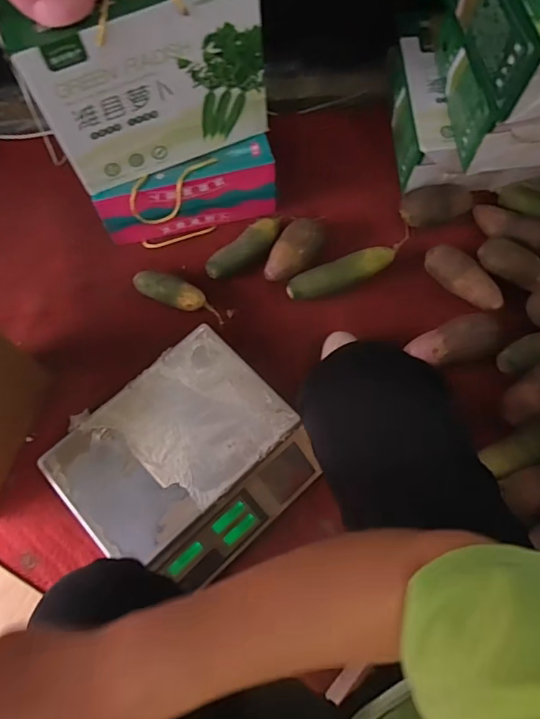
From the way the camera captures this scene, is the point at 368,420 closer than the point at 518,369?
Yes

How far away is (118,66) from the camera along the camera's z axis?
701mm

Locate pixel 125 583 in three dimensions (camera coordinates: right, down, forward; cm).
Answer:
(-12.1, 18.7, 40.3)

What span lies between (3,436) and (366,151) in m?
0.99

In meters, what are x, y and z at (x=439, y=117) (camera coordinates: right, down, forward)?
(0.314, -0.448, 0.894)

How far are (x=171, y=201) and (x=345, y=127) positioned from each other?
0.51 m

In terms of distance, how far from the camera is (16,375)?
78.2 cm

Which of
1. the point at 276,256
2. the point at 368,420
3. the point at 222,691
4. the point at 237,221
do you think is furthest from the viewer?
the point at 237,221

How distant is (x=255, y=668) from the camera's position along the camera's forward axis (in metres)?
0.24

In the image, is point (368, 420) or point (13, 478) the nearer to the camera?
point (368, 420)

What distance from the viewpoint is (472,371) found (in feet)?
2.62

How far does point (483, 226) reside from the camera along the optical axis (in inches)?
37.44

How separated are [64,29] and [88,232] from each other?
1.289 ft

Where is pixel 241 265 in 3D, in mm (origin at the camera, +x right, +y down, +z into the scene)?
(-55, -184, 944)

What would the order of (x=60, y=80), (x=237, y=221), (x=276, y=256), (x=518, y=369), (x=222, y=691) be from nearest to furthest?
(x=222, y=691), (x=60, y=80), (x=518, y=369), (x=276, y=256), (x=237, y=221)

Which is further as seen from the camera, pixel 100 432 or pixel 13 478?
pixel 13 478

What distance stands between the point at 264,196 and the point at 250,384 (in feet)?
1.35

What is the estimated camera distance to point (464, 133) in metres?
0.83

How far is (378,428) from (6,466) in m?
0.66

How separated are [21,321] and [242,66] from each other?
0.63 metres

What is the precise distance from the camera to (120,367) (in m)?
0.96

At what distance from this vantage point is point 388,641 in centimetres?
24.4

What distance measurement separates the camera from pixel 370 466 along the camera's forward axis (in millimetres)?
447
